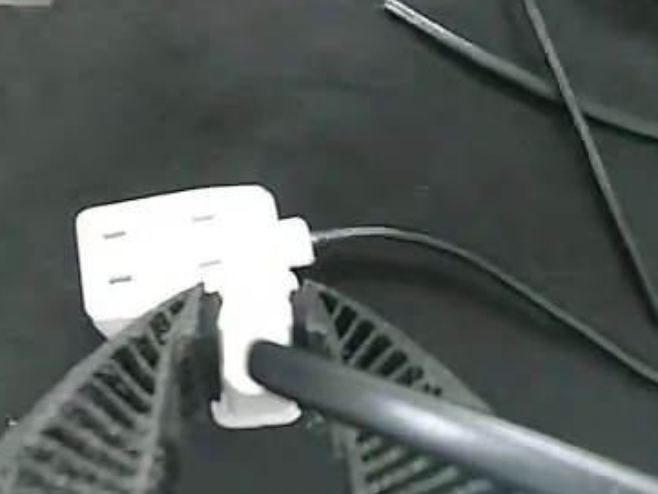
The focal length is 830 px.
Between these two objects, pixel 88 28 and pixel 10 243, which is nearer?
pixel 10 243

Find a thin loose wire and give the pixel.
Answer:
(575, 106)

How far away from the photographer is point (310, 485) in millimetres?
206

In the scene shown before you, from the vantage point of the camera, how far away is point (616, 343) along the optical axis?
0.223 meters

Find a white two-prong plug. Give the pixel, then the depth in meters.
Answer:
(257,310), 0.132 meters

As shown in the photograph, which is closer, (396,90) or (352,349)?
(352,349)

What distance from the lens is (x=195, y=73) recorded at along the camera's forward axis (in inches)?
9.43

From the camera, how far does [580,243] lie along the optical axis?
23.1cm

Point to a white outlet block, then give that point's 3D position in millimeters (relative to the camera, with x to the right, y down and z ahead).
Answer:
[174, 256], at (-34, 2, 182)

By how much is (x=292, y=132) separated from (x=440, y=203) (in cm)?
4.7

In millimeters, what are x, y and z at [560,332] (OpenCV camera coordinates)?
(61, 23, 223)

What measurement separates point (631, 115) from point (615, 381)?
0.258 ft

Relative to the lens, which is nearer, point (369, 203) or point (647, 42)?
point (369, 203)

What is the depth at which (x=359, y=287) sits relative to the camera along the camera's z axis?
0.223 m

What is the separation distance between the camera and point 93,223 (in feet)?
0.617

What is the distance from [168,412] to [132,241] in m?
0.085

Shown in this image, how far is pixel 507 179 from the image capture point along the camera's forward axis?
0.236 m

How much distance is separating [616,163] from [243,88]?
11.0 cm

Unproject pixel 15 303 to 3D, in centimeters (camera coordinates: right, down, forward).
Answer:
(-8.2, 1.5, 21.6)

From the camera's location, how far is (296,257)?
194mm
